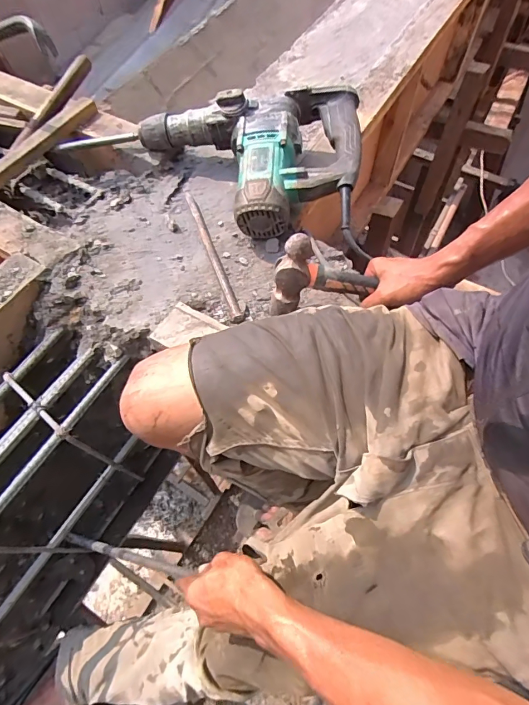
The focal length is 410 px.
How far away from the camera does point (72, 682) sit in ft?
2.086

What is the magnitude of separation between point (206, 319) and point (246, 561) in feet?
0.992

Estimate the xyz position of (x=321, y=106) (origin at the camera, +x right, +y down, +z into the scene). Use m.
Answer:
(0.088, -0.383, 0.636)

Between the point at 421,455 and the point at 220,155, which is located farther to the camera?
the point at 220,155

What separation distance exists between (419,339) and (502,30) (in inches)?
70.82

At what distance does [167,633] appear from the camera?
0.572m

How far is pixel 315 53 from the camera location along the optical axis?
0.894 m

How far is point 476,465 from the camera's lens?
345 mm

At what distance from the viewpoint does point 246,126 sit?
2.024 feet

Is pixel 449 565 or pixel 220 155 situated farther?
pixel 220 155

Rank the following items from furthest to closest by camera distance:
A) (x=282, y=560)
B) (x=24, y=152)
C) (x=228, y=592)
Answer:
1. (x=24, y=152)
2. (x=282, y=560)
3. (x=228, y=592)

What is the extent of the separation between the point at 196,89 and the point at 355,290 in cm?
84.8

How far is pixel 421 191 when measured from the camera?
4.848 ft

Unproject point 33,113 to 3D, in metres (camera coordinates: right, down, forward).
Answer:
(-0.449, -0.464, 0.791)

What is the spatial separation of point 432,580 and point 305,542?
12.9 cm

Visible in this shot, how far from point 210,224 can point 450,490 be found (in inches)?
20.33

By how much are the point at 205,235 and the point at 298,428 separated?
374 mm

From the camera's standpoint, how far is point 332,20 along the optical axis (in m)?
0.950

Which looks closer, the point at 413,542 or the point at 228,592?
the point at 413,542

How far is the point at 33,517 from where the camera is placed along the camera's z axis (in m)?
0.702

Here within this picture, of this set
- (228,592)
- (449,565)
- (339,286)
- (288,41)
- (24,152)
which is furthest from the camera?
(288,41)

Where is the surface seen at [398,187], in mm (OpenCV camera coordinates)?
(479, -588, 1454)

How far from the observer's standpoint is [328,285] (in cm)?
53.3
